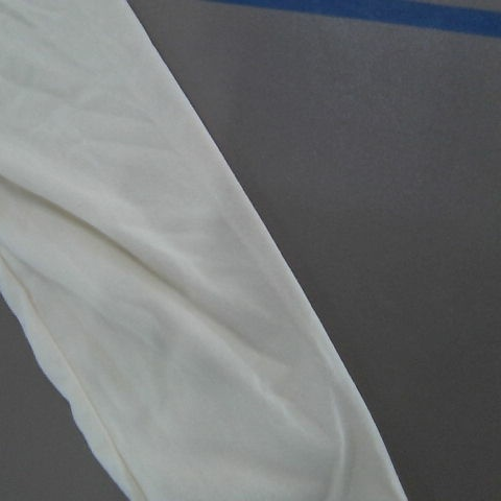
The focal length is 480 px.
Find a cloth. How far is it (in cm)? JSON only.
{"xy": [44, 125], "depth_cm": 20.3}
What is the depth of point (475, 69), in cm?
18.3
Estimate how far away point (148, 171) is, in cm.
19.4
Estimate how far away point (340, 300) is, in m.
0.187
